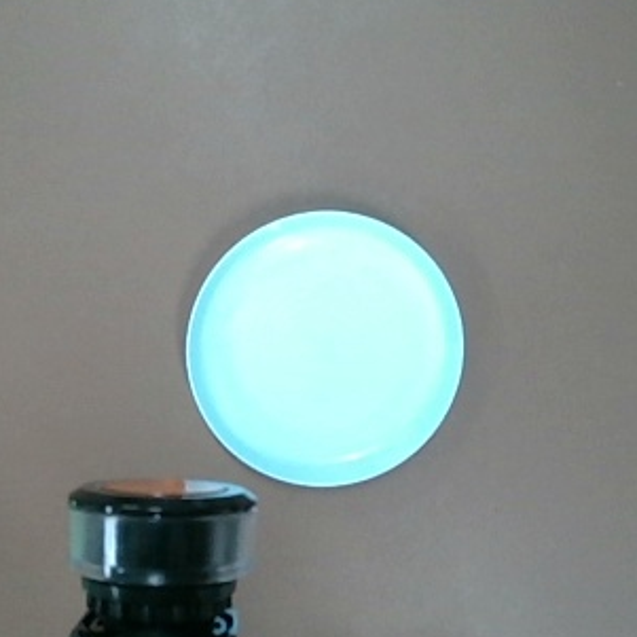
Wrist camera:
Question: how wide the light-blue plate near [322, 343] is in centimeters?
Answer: 18.6 cm

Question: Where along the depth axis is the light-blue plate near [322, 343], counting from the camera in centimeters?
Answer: 56.6 cm

